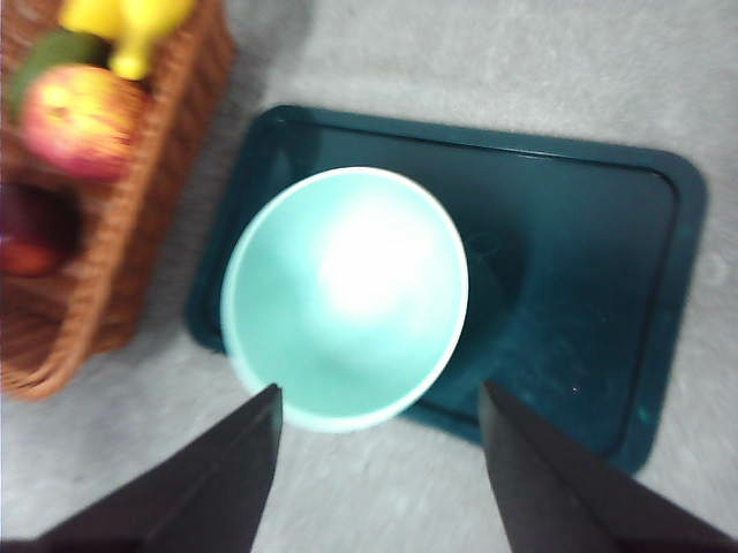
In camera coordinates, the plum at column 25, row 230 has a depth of 0.322 metres.
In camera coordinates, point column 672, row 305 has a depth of 0.240 metres.
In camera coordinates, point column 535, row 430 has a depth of 0.095 metres.
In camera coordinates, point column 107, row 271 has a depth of 0.285 metres.
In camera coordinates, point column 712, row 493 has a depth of 0.225 metres.
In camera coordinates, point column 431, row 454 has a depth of 0.268 metres.
